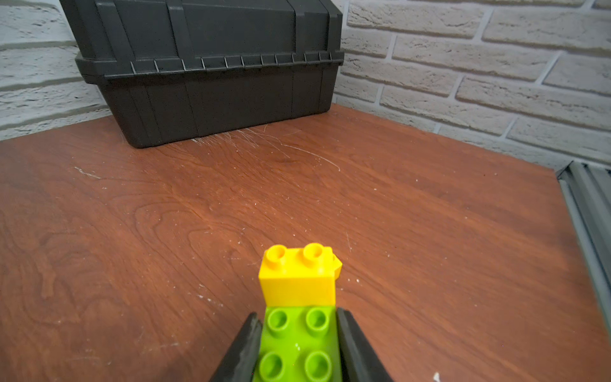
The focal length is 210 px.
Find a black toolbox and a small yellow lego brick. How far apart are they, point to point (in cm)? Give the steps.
Black toolbox: pixel (196, 68), depth ≈ 30.0 cm
Small yellow lego brick: pixel (300, 272), depth ≈ 7.9 cm
Difference in the image plane ≈ 24.4 cm
Depth difference = 30.0 - 7.9 = 22.1 cm
Straight-line distance = √(difference in the image plane² + depth difference²) = √(24.4² + 22.1²) = 32.9 cm
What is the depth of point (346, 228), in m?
0.236
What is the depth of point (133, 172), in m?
0.288
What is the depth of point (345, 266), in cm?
20.0
